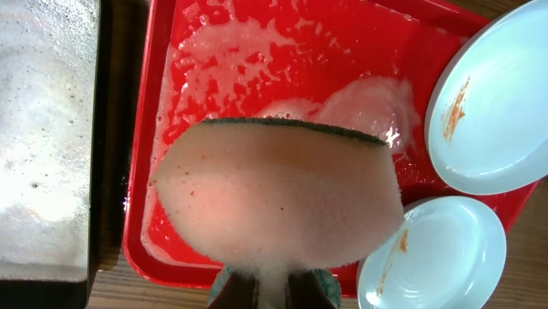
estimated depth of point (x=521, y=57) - 24.2 centimeters
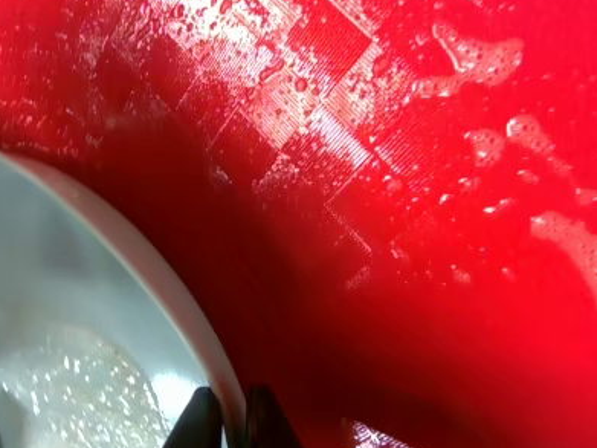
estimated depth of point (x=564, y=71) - 6.9 centimeters
